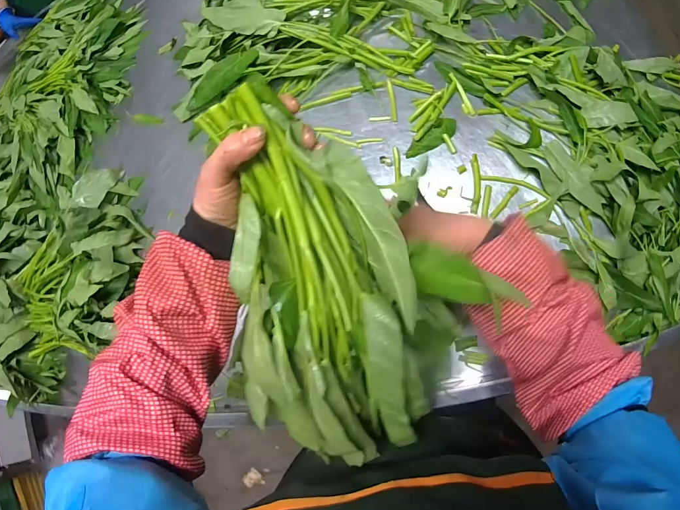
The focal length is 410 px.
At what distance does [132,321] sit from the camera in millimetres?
286

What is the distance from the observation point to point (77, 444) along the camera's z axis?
0.23 metres

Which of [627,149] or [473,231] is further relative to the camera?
[627,149]

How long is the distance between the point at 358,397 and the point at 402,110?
16.02 inches

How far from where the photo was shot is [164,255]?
0.984 ft

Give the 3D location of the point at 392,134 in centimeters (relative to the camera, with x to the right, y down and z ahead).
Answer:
(7.6, -17.0, 55.5)

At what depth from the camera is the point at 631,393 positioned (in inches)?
10.37

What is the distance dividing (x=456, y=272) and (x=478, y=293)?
0.02 meters

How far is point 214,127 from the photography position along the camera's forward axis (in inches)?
11.10

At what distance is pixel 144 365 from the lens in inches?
10.80

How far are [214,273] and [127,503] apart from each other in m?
0.18

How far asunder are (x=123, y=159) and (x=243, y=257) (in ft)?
1.84

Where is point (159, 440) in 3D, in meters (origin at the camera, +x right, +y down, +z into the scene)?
(-0.131, 0.140, 0.256)

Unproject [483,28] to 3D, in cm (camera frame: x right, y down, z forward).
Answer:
(23.5, -35.7, 54.2)

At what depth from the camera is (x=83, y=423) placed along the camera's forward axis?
0.796 ft

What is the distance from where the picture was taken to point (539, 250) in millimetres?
315

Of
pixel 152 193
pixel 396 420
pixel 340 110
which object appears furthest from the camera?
pixel 152 193

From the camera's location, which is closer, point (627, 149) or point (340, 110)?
point (627, 149)

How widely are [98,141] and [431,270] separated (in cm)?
72.3

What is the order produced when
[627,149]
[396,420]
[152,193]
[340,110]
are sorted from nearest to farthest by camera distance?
[396,420] < [627,149] < [340,110] < [152,193]

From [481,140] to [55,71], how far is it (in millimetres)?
925

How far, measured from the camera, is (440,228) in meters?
0.34

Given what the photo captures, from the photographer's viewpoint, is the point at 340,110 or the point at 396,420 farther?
the point at 340,110
